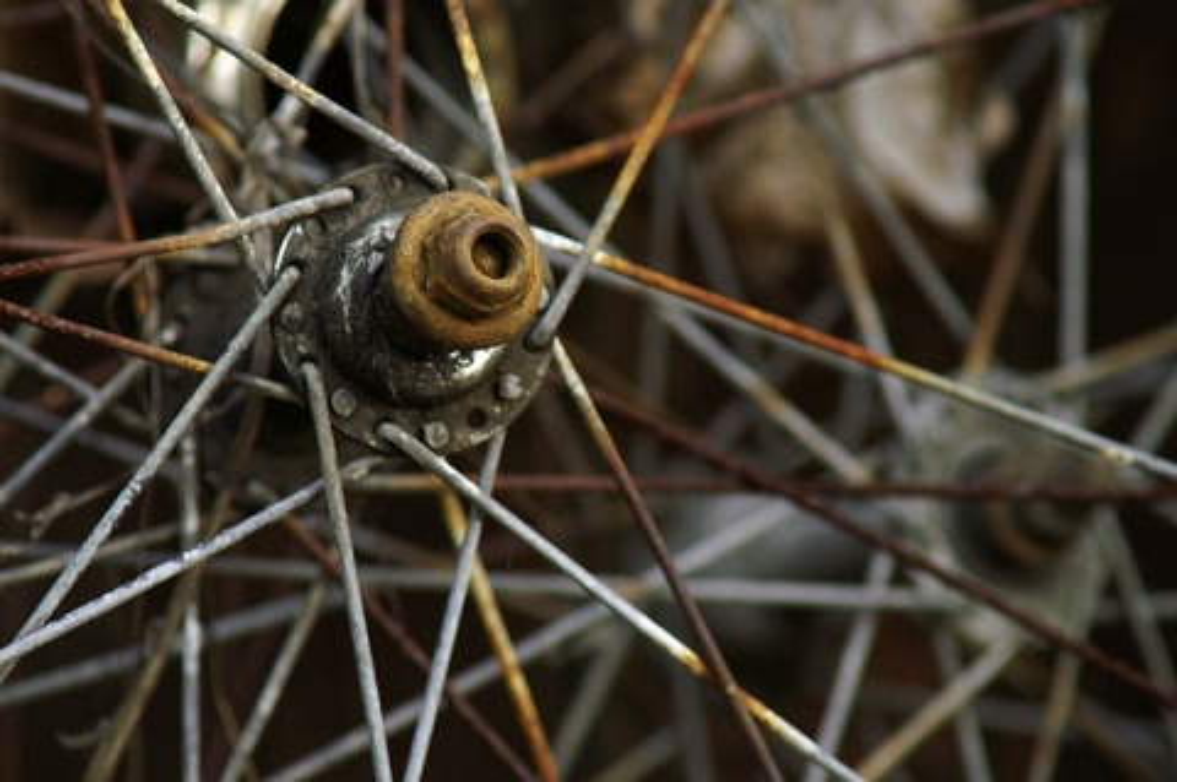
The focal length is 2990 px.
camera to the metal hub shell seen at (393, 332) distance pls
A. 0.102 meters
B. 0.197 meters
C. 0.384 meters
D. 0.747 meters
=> C
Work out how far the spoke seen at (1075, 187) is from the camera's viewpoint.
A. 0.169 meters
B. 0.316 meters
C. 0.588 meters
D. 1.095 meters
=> C
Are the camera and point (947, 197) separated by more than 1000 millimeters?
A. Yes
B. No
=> B
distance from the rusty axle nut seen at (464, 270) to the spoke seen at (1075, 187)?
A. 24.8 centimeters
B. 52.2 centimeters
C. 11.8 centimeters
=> A
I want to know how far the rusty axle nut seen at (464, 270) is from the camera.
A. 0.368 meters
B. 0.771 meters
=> A
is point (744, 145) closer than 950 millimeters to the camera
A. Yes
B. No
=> A
